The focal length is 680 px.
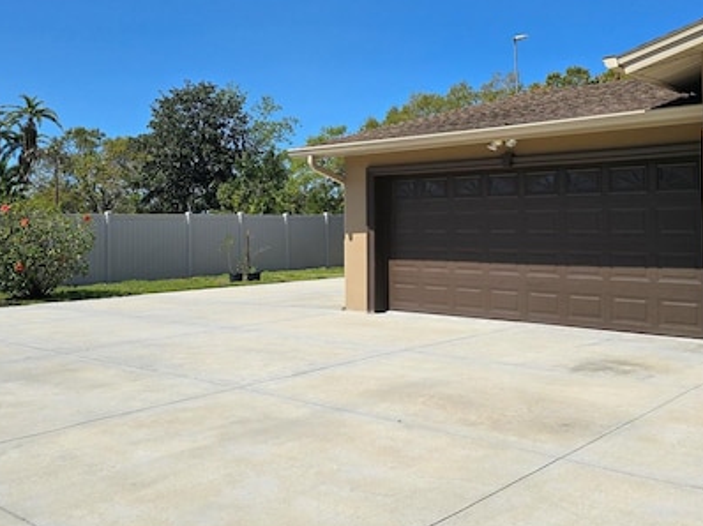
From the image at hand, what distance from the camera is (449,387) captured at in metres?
6.40

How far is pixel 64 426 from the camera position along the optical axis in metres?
5.48

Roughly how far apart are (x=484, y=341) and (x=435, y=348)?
799 mm

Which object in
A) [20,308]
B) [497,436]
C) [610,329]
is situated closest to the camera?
[497,436]

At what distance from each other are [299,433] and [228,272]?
57.0ft

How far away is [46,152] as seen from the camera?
39692mm

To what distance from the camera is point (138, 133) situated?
3550cm

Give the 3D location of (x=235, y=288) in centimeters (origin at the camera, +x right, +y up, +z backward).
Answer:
(-293, -62, -1766)

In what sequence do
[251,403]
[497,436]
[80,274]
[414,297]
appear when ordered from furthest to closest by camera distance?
[80,274] > [414,297] > [251,403] > [497,436]

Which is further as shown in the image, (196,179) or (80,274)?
(196,179)

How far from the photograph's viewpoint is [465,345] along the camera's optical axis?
8646 millimetres

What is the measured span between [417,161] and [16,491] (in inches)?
334

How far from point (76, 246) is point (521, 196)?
437 inches

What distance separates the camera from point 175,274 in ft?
69.4

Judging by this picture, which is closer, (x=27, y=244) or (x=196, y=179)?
(x=27, y=244)

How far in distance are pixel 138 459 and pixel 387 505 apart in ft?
5.91

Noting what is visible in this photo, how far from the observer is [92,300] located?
50.5ft

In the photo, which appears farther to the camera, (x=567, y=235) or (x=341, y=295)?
(x=341, y=295)

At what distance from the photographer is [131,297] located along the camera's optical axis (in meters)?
16.1

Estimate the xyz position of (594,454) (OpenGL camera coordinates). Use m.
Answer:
(1.58, -1.24, -4.50)

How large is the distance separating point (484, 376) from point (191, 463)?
3269 millimetres

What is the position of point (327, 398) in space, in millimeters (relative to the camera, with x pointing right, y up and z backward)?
(-204, -1173, -6122)

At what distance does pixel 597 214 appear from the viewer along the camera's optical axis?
949cm
